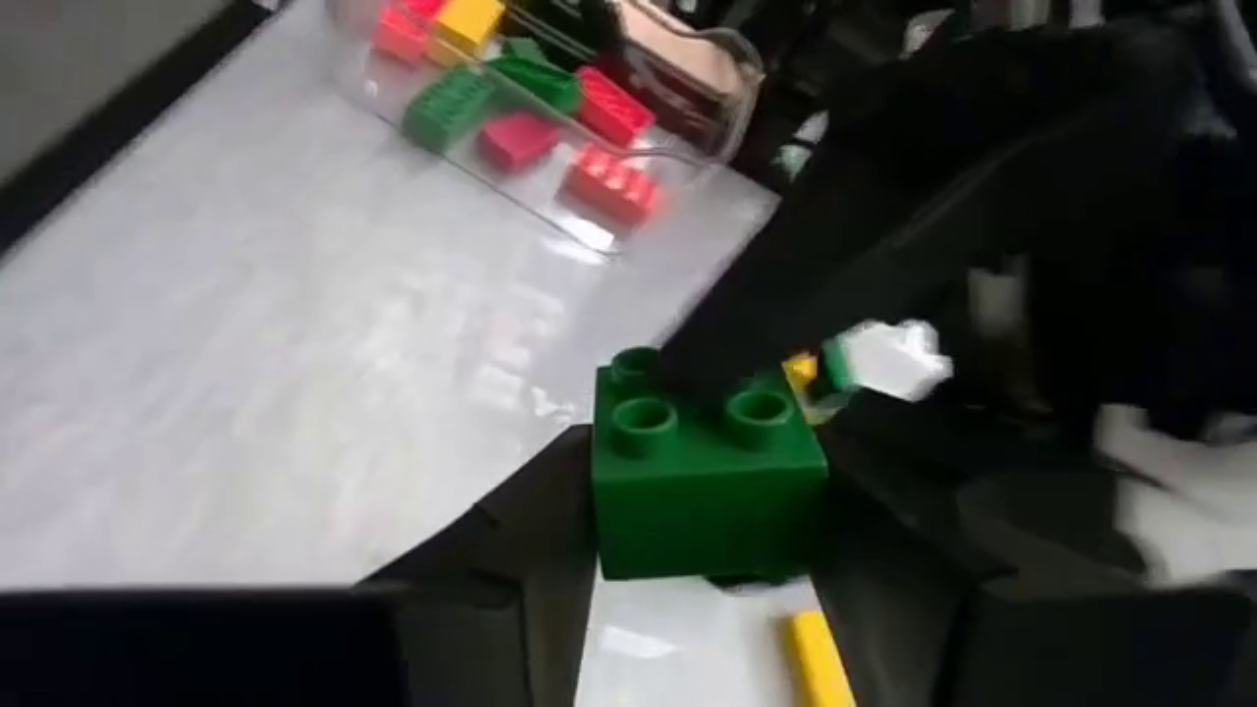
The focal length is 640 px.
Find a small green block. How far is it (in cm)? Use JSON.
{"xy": [708, 472], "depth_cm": 8.6}
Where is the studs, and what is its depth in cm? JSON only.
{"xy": [757, 401], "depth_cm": 9.5}
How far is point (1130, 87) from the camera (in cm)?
8.8
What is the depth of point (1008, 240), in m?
0.098
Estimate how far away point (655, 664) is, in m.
0.317
